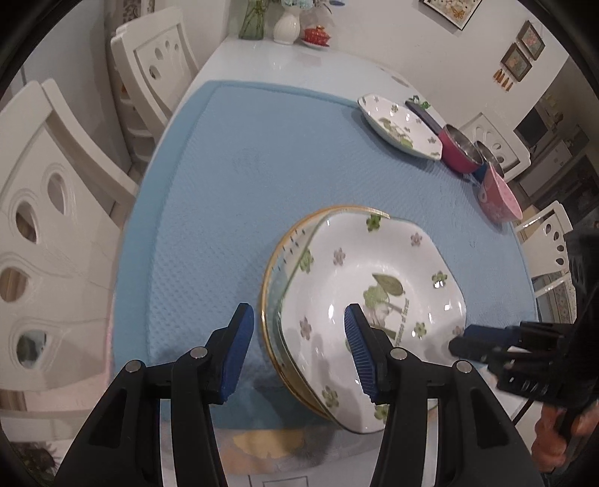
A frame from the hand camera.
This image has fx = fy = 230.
The z-distance from the camera to the spot at column 171, row 90 is 0.364 meters.
Along the camera's viewing axis, the spot at column 248, row 396 is 0.145 meters out.
The z-distance from the camera to the spot at column 140, row 309 is 0.149 meters.
From the viewpoint of this photo, the spot at column 166, row 144 is 0.227 meters away.
Along the camera's viewing axis, the spot at column 148, row 84 is 0.277 meters out.
For the spot at column 145, row 94 versus the spot at column 122, row 151, closer to the camera is the spot at column 145, row 94.
Between the spot at column 248, row 396 and the spot at column 166, row 144, the distance is 0.282 meters.
